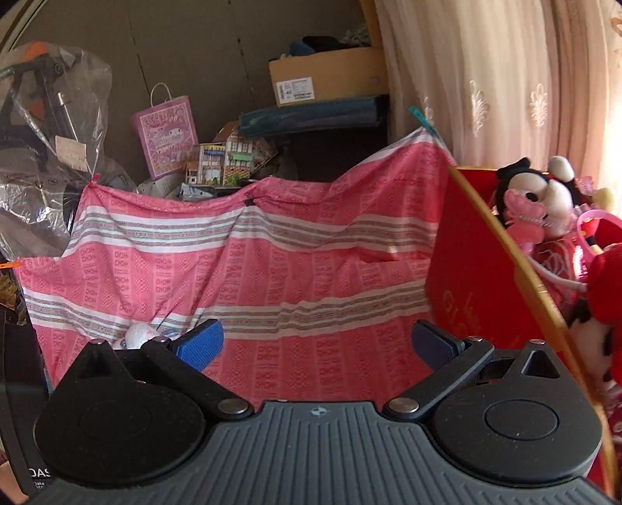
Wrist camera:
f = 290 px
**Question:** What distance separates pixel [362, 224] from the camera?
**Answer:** Approximately 635 mm

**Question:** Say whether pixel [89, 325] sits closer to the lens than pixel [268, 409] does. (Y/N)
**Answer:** N

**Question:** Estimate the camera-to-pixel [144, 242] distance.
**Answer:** Approximately 557 mm

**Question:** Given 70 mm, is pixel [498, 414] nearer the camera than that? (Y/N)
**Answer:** Y

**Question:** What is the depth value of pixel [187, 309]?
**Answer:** Approximately 579 mm

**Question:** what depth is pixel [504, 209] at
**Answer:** Approximately 276 mm

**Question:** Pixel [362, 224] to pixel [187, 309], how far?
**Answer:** Approximately 430 mm

